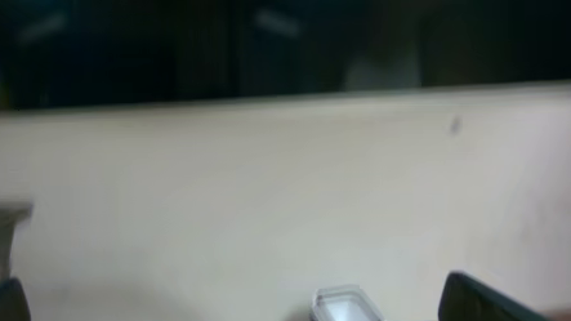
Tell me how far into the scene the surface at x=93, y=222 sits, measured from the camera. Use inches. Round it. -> ~23 inches
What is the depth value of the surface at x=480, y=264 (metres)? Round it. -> ~0.75 metres
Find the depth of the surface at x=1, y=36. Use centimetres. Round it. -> ~54 centimetres
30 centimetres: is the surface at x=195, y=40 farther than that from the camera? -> Yes
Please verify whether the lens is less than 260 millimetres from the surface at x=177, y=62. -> No
